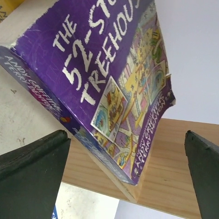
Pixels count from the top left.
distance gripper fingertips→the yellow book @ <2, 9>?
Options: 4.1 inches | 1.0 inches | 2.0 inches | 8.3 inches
4.1 inches
